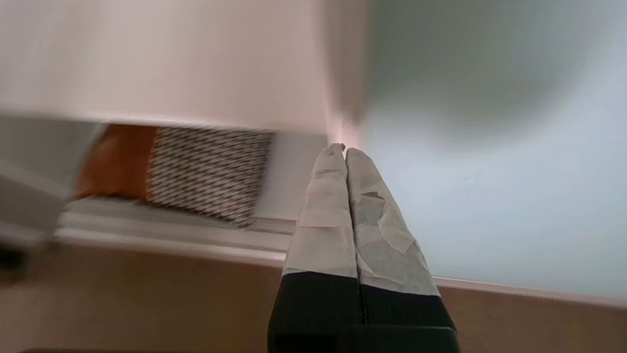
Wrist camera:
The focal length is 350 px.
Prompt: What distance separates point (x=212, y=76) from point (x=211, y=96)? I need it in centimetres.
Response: They're about 2.5 centimetres apart.

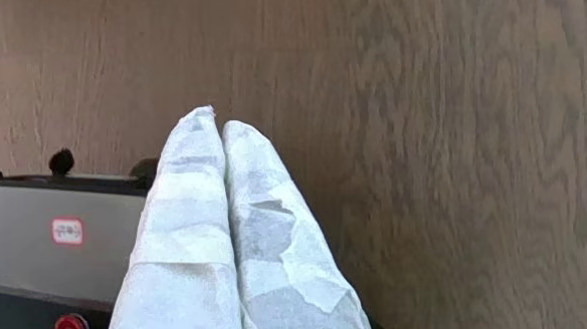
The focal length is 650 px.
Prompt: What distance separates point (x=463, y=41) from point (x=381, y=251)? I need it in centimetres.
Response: They're about 22.3 centimetres apart.

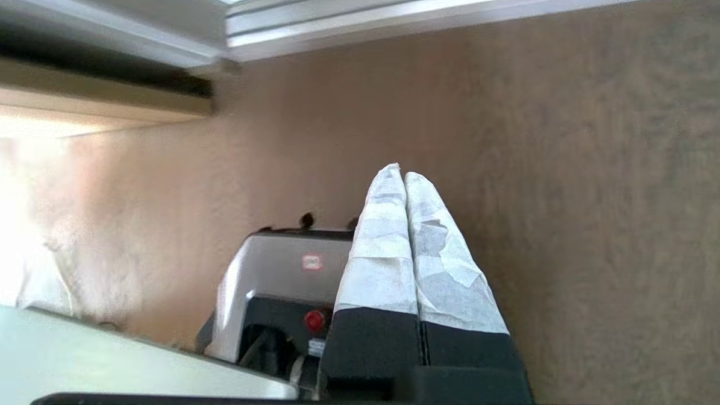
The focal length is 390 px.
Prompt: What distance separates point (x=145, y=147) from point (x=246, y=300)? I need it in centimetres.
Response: They're about 71.2 centimetres apart.

